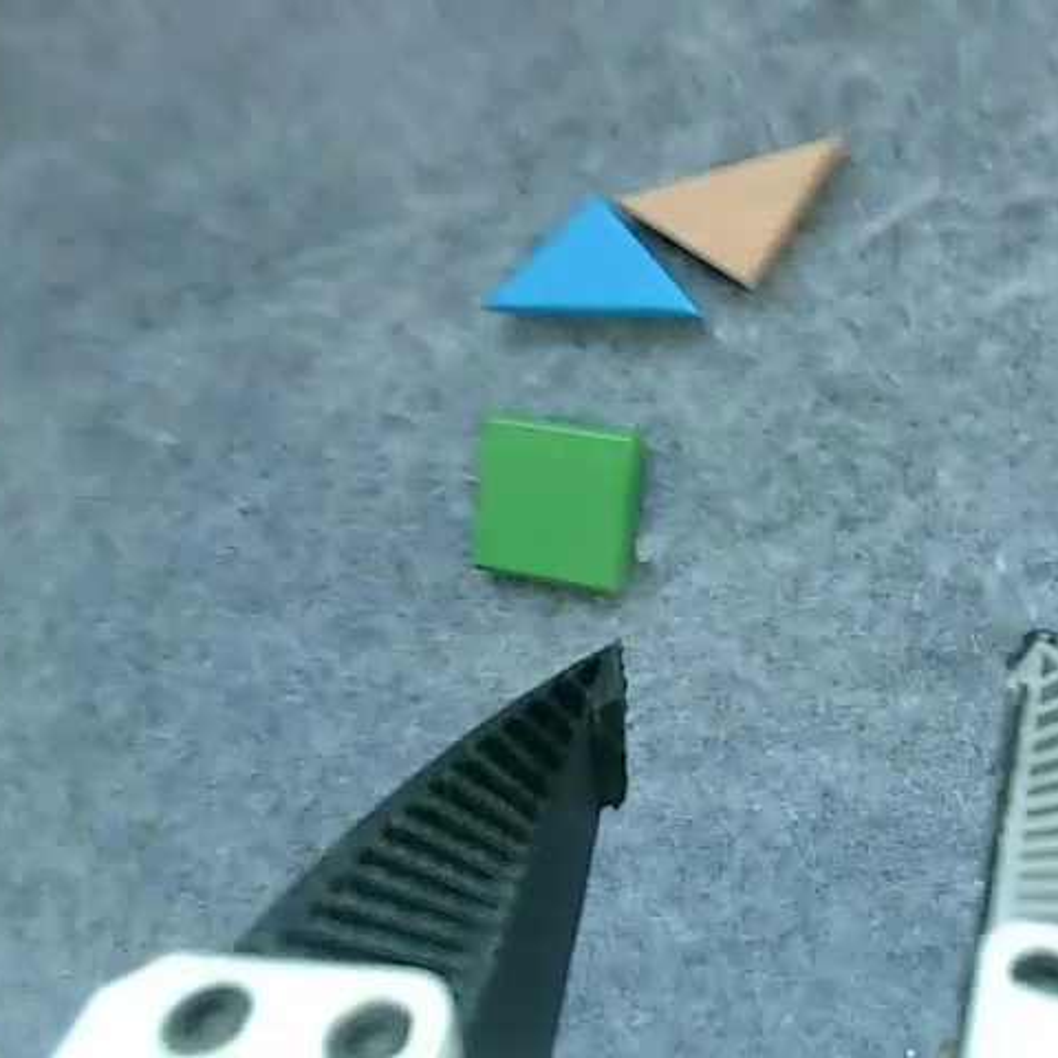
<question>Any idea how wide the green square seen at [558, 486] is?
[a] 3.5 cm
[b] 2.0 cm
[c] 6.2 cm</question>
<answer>a</answer>
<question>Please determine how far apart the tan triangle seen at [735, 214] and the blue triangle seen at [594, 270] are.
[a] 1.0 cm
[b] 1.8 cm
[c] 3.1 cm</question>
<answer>c</answer>
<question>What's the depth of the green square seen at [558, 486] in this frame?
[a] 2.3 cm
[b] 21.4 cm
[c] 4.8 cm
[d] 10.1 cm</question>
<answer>b</answer>
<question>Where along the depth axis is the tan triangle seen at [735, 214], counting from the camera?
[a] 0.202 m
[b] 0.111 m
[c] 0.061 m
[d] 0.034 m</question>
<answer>a</answer>
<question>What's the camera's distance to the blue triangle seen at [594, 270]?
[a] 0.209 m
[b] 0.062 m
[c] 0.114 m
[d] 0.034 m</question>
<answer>a</answer>
